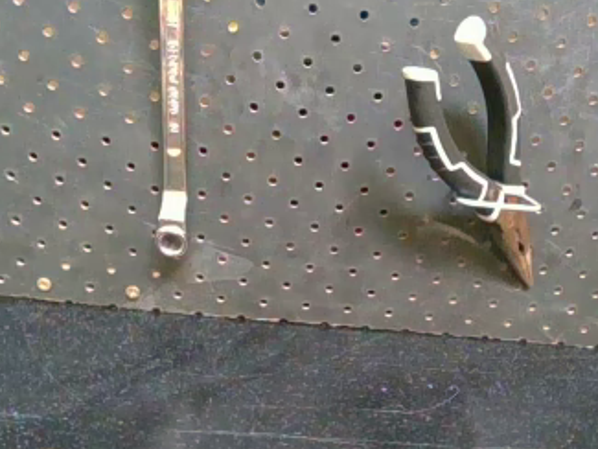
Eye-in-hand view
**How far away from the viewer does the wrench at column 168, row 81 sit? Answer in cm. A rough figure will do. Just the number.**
31

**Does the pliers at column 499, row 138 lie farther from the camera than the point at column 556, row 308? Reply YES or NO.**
NO.

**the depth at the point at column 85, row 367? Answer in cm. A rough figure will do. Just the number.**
32

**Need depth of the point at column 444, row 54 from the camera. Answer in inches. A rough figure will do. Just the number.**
12

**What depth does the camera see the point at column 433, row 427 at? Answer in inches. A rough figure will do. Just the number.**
12

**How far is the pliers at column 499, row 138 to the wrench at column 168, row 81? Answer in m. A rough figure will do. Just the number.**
0.17

